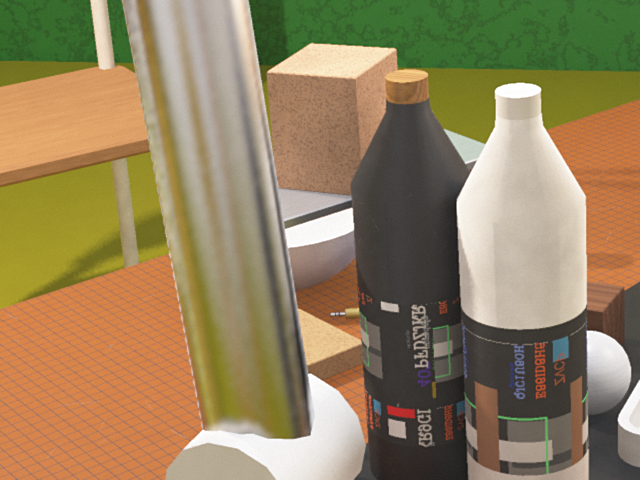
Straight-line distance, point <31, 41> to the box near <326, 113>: 3.6 m.
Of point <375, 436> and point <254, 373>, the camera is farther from point <375, 436>.
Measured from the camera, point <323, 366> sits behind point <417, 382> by 0.2 m.
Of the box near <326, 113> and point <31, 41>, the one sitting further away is point <31, 41>.
